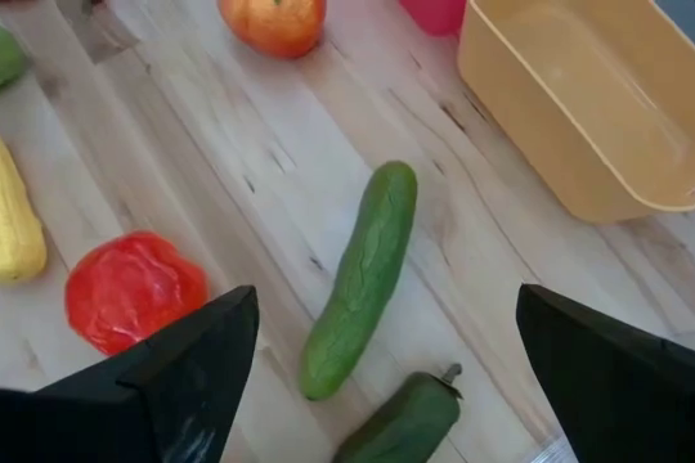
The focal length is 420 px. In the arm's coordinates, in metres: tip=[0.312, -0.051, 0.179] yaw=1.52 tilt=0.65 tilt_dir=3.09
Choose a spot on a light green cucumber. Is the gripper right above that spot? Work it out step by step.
Light green cucumber: pixel (358, 278)
Spot straight below the gripper: (368, 336)
Offset right in the image ≈ -0.007 m
Offset up in the image ≈ 0.035 m
Image right, in the arm's axes = (cos(yaw), sin(yaw)) = (cos(1.52), sin(1.52)) = (0.051, 0.999)
Image up, in the arm's axes = (-sin(yaw), cos(yaw)) = (-0.999, 0.051)
Move = offset right × image right + offset up × image up = -0.007 × (0.051, 0.999) + 0.035 × (-0.999, 0.051) = (-0.035, -0.005) m
Goal = tip + move = (0.312, -0.051) + (-0.035, -0.005) = (0.277, -0.056) m
Distance to move = √((-0.035)² + (-0.005)²) = 0.035 m
Lined up (within 0.02 m)? 0.035 ≥ 0.02, so no
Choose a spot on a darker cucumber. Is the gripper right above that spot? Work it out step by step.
Darker cucumber: pixel (403, 418)
Spot straight below the gripper: (368, 336)
Offset right in the image ≈ 0.020 m
Offset up in the image ≈ -0.047 m
Image right, in the arm's axes = (cos(yaw), sin(yaw)) = (cos(1.52), sin(1.52)) = (0.051, 0.999)
Image up, in the arm's axes = (-sin(yaw), cos(yaw)) = (-0.999, 0.051)
Move = offset right × image right + offset up × image up = 0.020 × (0.051, 0.999) + (-0.047) × (-0.999, 0.051) = (0.048, 0.018) m
Goal = tip + move = (0.312, -0.051) + (0.048, 0.018) = (0.360, -0.033) m
Distance to move = √(0.048² + 0.018²) = 0.051 m
Lined up (within 0.02 m)? 0.051 ≥ 0.02, so no
